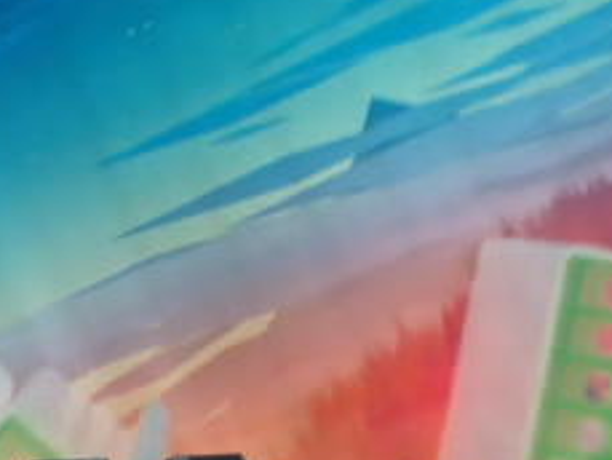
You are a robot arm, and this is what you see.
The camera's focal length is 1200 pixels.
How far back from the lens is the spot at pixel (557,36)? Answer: 57.6cm.
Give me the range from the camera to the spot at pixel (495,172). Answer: 57.7cm.
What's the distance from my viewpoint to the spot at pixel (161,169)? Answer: 56.0cm.
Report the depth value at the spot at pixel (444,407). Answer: 58.1cm.
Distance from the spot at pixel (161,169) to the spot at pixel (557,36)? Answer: 19.3cm.
